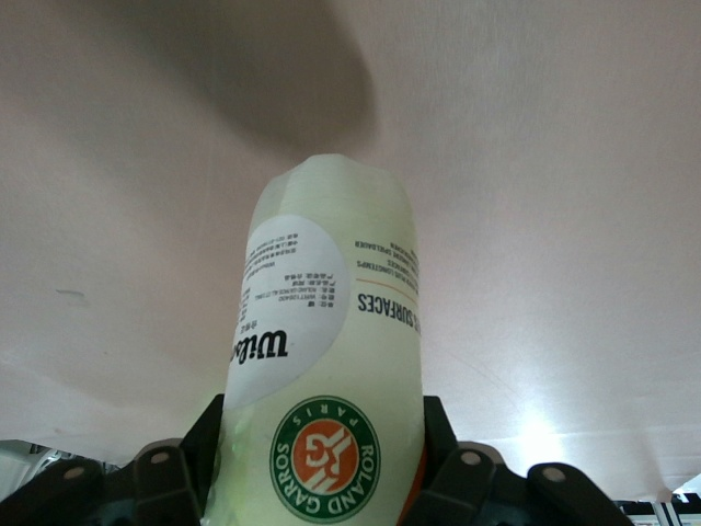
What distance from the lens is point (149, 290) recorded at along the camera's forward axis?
1.130 ft

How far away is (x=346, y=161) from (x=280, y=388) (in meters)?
0.087

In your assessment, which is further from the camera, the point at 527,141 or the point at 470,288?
the point at 470,288

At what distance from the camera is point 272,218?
0.149 m

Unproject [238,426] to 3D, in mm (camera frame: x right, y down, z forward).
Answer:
(-32, 44, 117)

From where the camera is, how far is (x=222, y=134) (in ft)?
0.729

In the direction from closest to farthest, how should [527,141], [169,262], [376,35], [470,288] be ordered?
[376,35], [527,141], [169,262], [470,288]

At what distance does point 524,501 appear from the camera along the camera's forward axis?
0.336 ft

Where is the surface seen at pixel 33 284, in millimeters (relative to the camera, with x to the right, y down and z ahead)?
(-258, 13, 338)

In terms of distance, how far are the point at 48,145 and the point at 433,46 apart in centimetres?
20.8

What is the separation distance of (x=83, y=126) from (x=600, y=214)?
306 mm

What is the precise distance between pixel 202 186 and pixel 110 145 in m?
0.052

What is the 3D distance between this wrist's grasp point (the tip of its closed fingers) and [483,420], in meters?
0.516

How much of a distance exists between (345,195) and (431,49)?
0.295 feet

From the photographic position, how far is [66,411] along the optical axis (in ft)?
1.939

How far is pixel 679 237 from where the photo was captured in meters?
0.287

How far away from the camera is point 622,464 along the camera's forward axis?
2.784ft

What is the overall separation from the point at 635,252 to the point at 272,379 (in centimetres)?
29.4

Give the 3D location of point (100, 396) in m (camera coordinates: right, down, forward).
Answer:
(-0.326, 0.165, 0.541)

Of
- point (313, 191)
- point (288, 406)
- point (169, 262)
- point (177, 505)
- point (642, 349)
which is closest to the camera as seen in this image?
point (177, 505)

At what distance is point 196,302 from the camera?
0.358m

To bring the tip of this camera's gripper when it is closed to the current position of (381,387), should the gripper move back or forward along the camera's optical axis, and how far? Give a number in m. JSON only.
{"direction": "back", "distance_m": 0.046}

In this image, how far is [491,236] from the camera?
0.288m

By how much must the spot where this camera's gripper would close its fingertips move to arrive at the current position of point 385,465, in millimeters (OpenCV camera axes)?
(18, -11, -54)

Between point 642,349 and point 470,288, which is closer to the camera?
point 470,288

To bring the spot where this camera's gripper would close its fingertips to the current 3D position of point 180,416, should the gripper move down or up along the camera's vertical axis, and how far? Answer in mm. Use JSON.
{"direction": "down", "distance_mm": 152}

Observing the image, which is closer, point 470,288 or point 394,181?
point 394,181
